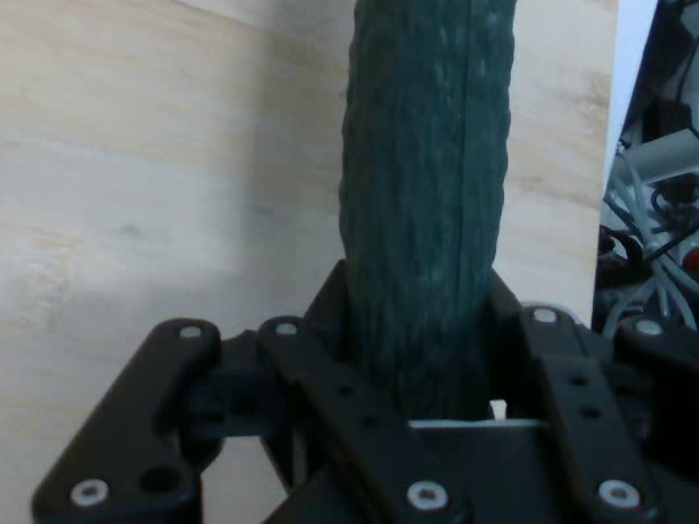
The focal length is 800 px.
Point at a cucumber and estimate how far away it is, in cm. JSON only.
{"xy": [427, 166], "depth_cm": 16.2}
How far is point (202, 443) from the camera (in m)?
0.145
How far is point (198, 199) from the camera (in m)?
0.217
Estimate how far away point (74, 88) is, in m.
0.211
